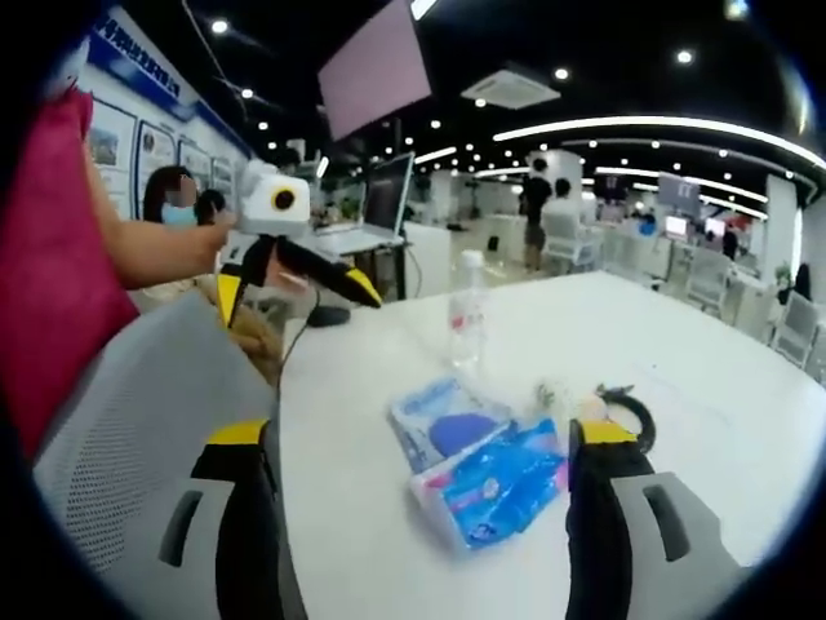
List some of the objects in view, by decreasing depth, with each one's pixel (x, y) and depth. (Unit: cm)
white office chair: [565, 240]; 264.3 cm
white ceiling air conditioner: [510, 89]; 238.6 cm
laptop: [385, 200]; 79.7 cm
black computer mouse: [323, 315]; 56.5 cm
clear plastic bottle: [466, 304]; 37.9 cm
white blue packet: [433, 424]; 29.5 cm
blue plastic package: [494, 491]; 17.8 cm

